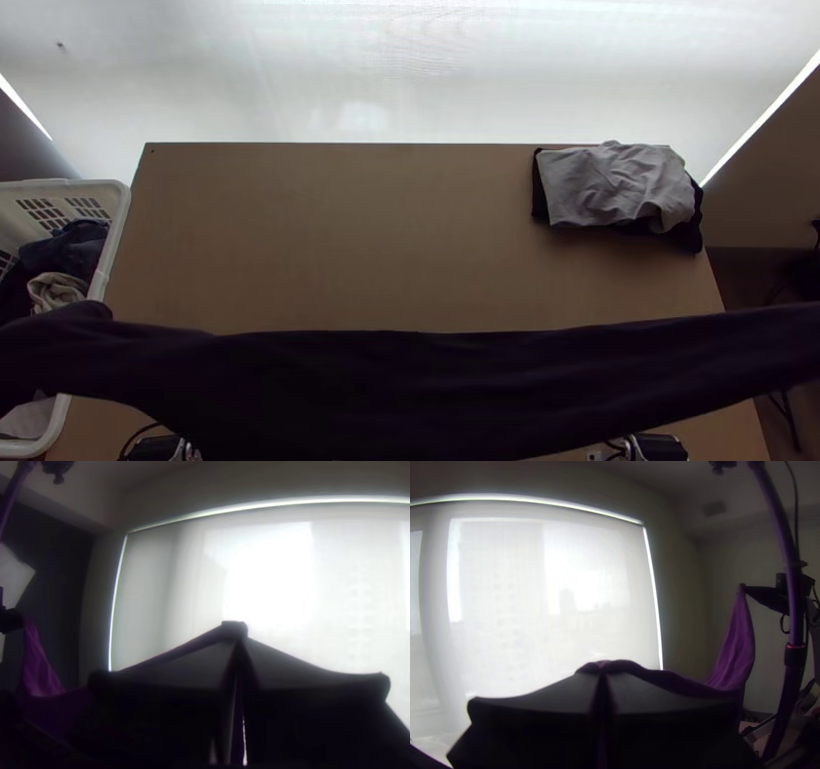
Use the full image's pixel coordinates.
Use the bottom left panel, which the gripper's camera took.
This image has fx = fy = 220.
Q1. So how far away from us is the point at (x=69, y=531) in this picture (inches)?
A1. 59.8 inches.

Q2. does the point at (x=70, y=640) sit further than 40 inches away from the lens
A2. yes

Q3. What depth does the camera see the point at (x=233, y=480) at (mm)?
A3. 958 millimeters.

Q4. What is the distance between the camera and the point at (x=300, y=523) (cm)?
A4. The depth is 78.3 centimeters.

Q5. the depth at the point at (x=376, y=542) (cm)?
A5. Its depth is about 61.0 centimeters.

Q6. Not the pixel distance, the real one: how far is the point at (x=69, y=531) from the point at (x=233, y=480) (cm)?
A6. Looks like 148.7 centimeters.

